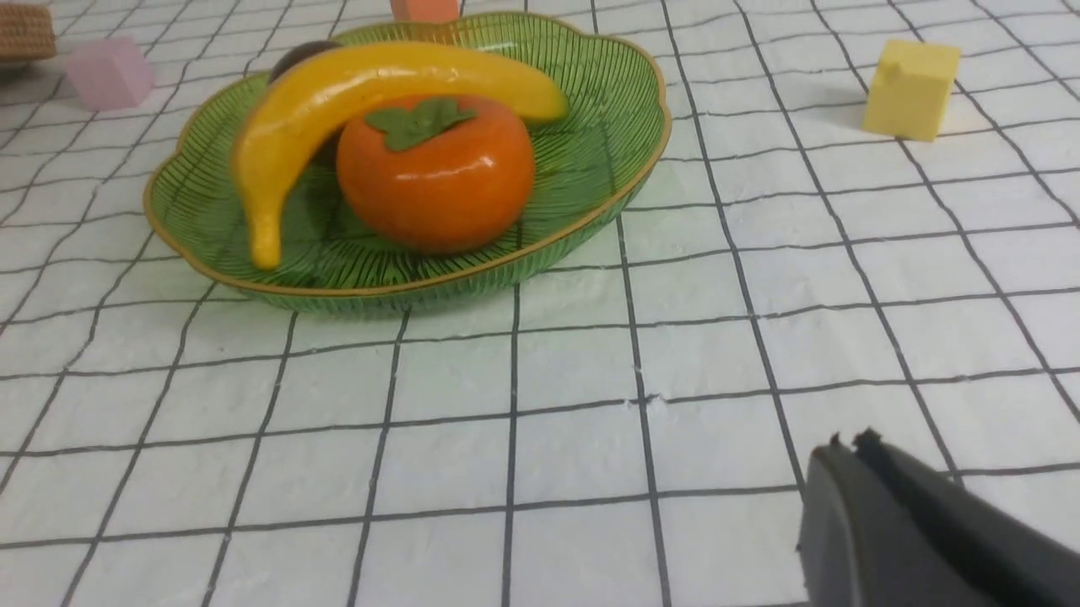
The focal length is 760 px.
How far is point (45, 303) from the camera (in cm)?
36.6
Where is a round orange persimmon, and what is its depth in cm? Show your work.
Location: (436, 165)
Endpoints: (338, 177), (534, 172)
Size in the image = sqrt((534 - 338)^2 + (177 - 172)^2) = 196 px
Actual size: about 8.7 cm
Distance from the camera = focal length * actual size / size in the image = 760 * 8.7 / 196 = 33.7 cm
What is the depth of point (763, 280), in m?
0.321
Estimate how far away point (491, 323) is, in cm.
32.0
